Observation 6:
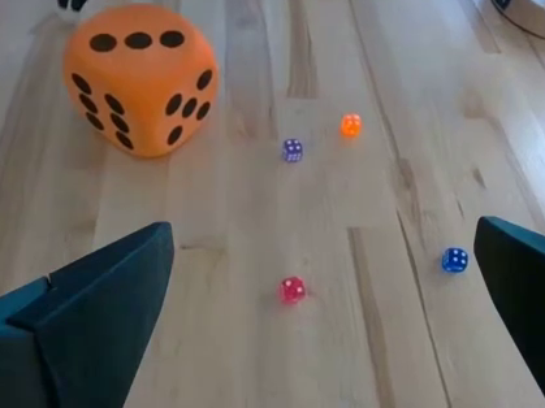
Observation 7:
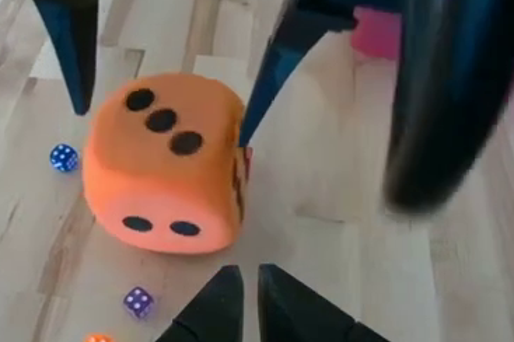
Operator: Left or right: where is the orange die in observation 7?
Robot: Left.
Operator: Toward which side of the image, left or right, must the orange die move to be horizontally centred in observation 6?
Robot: Right.
